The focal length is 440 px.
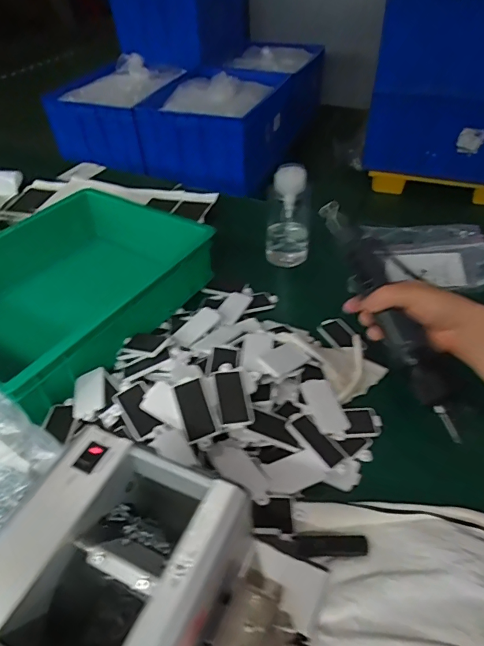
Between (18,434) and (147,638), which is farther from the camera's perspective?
(18,434)

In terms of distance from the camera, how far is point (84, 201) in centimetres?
68.0

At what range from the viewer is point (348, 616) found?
13.12 inches

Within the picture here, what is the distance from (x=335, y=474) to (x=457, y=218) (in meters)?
2.265

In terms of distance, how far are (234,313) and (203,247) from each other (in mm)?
104

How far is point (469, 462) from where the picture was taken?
0.425 m

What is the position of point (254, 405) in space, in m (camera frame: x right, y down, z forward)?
(0.013, 0.083, 0.439)

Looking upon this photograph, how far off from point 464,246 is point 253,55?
2.327 meters

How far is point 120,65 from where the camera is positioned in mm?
1998

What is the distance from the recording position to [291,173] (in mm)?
585

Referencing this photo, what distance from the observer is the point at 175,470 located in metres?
0.281

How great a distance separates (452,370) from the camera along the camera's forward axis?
0.451 m

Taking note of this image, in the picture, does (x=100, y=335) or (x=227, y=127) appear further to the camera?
(x=227, y=127)

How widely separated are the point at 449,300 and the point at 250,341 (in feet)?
0.693

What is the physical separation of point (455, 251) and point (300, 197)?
0.246 meters

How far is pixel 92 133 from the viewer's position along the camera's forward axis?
1.916 m

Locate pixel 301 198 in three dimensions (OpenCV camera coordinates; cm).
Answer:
(8.1, -17.1, 60.3)

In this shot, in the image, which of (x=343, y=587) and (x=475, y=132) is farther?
(x=475, y=132)

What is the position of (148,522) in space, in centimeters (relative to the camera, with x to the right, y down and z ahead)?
(-7.0, 14.8, 32.6)

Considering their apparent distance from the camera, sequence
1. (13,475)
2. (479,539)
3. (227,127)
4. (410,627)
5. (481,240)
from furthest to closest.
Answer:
1. (227,127)
2. (481,240)
3. (13,475)
4. (479,539)
5. (410,627)

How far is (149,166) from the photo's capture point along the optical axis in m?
1.958

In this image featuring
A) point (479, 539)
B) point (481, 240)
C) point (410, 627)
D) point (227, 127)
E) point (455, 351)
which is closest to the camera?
point (410, 627)

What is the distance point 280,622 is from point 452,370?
30.1 centimetres
